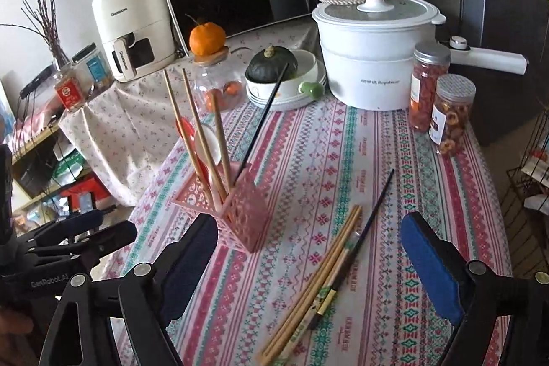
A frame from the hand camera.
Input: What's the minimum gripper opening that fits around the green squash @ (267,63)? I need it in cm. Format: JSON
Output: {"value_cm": 9.7}
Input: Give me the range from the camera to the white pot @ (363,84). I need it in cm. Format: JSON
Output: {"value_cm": 42.4}
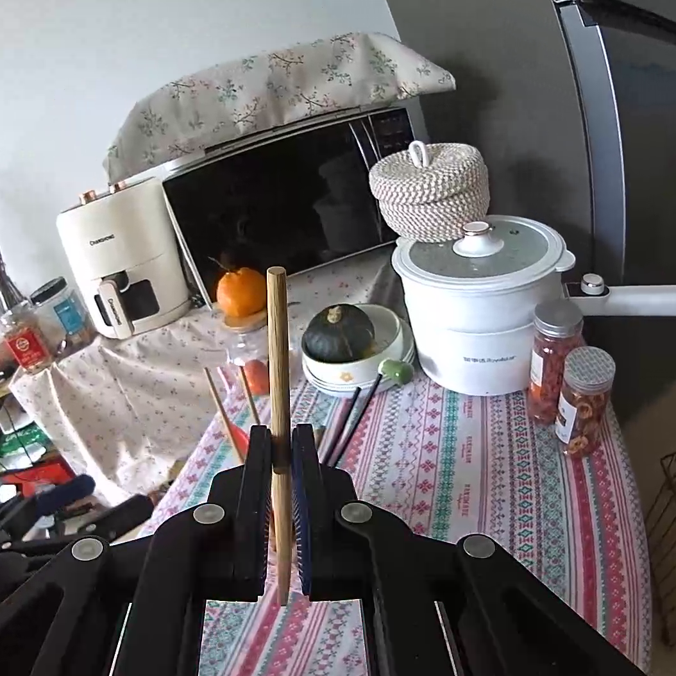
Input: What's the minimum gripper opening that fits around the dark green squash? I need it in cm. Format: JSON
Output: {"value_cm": 9.9}
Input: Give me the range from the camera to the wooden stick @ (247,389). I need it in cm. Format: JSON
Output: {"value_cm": 62.7}
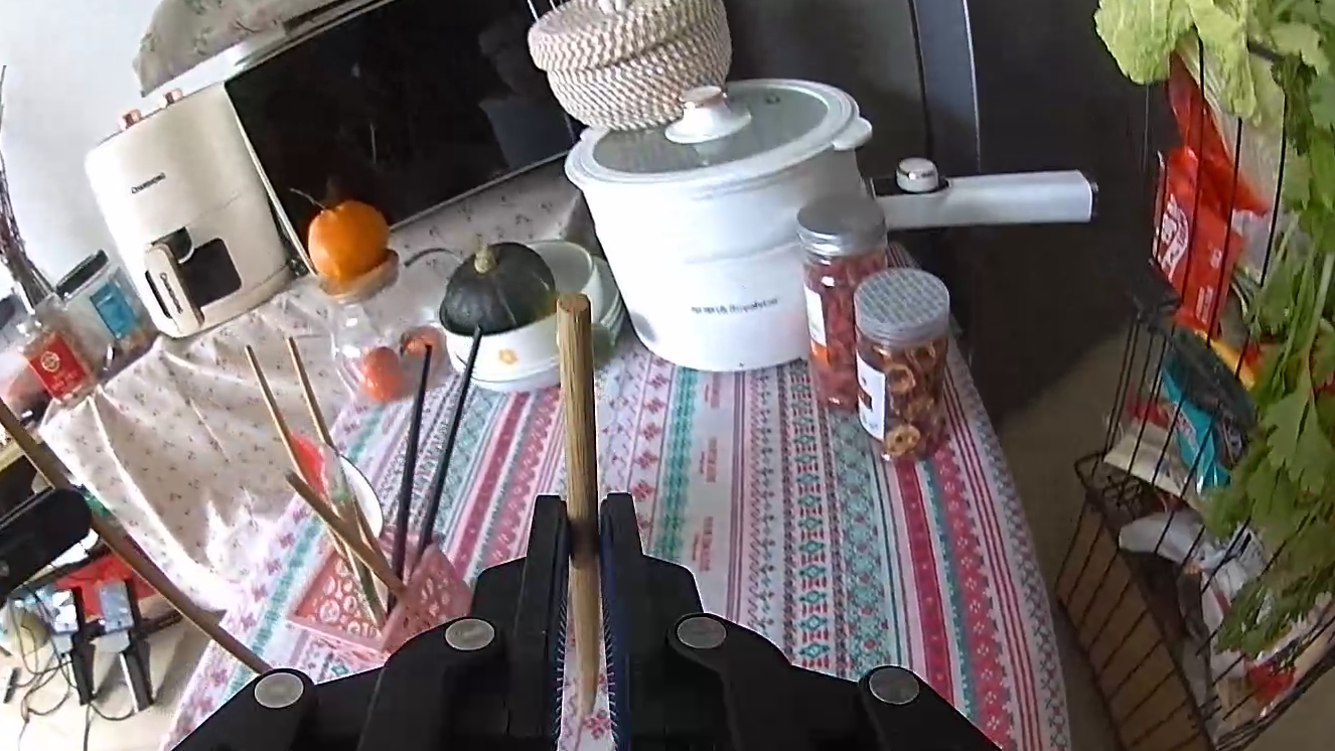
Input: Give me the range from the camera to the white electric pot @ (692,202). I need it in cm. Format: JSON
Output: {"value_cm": 38.7}
